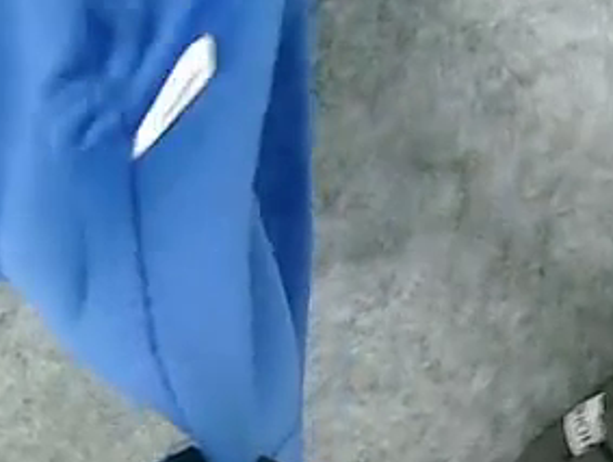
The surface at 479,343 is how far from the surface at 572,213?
Approximately 4.1 cm
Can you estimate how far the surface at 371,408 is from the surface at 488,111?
Approximately 8.2 cm
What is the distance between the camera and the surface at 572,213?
Approximately 25.1 cm
